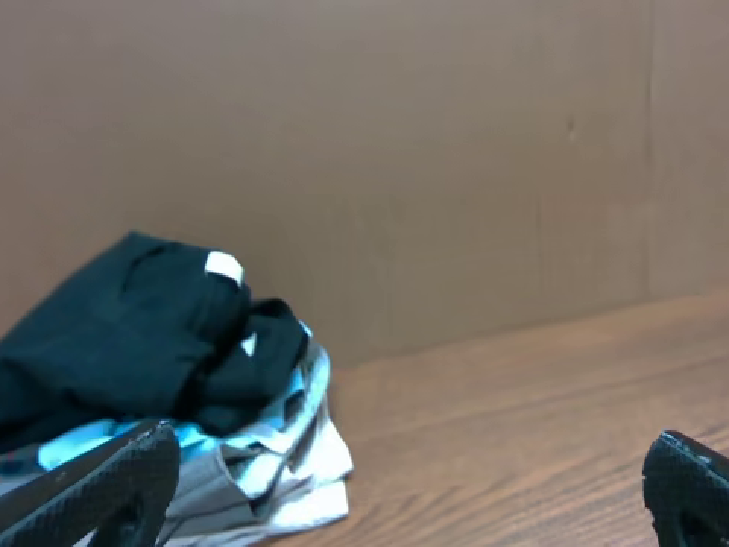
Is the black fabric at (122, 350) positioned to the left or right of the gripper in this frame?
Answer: Left!
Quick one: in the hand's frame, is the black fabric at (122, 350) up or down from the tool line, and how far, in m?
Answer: Move 0.128 m down.
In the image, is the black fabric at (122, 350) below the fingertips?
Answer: No.
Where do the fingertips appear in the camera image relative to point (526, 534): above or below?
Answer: The fingertips appear above point (526, 534) in the camera image.
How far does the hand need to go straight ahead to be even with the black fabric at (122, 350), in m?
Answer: The black fabric at (122, 350) is 0.217 m ahead.
